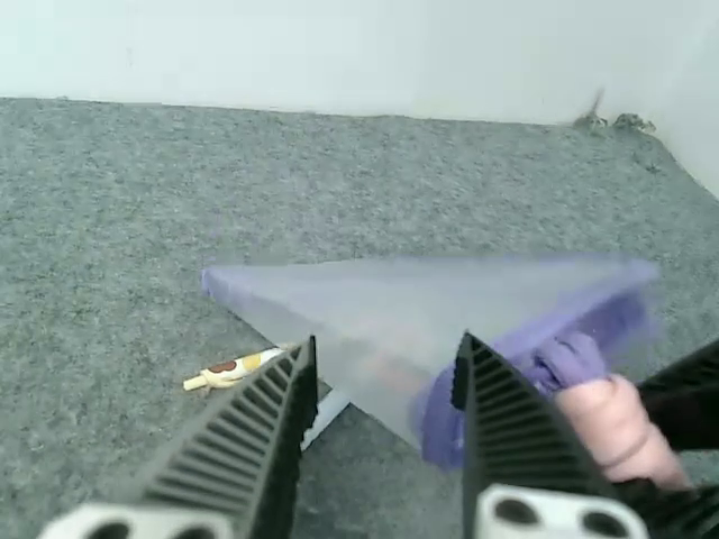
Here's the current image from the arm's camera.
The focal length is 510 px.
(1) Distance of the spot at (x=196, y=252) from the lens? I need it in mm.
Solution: 335 mm
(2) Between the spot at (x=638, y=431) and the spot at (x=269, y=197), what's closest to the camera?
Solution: The spot at (x=638, y=431)
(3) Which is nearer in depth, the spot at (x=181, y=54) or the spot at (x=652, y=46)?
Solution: The spot at (x=181, y=54)
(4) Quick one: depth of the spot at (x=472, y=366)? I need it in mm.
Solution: 112 mm
